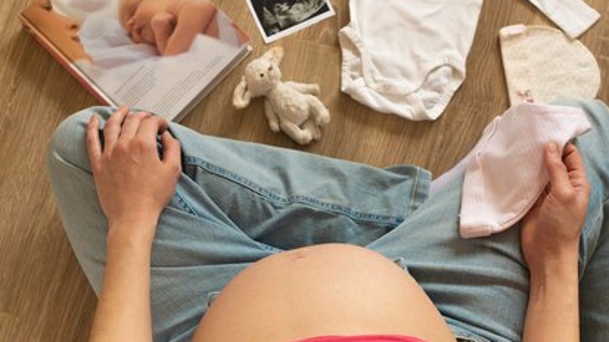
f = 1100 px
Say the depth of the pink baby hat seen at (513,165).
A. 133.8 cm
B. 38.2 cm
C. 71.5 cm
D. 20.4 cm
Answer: A.
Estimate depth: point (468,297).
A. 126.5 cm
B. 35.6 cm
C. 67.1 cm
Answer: A.
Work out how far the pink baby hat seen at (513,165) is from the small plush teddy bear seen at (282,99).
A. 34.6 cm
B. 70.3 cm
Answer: A.
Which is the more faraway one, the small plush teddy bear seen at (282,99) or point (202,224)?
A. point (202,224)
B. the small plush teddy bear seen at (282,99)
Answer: B.
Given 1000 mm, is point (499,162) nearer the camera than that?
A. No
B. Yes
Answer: A.
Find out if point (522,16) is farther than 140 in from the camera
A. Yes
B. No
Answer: B.
